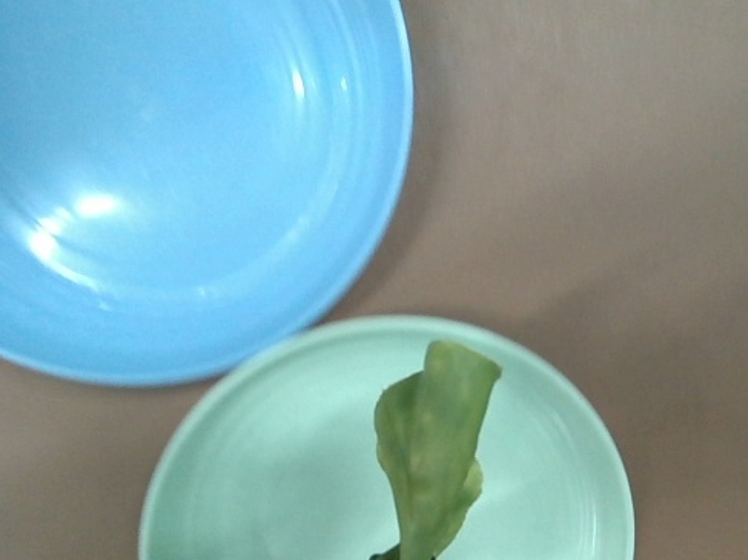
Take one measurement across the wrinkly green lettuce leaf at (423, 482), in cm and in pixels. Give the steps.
Actual span ~ 2.2 cm
Endpoints: (389, 477), (480, 492)
Apparent span = sqrt((480 - 389)**2 + (492 - 477)**2) = 92 px
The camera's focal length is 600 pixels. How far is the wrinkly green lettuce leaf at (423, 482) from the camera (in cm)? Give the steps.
Distance from the camera = focal length * actual span / apparent span = 600 * 2.2 / 92 = 14.3 cm
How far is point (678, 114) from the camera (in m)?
0.239
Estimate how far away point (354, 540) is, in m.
0.249
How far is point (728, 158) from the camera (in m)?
0.245
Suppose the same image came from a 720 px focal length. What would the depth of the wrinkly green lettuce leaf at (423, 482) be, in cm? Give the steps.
Distance from the camera = focal length * actual span / apparent span = 720 * 2.2 / 92 = 17.2 cm
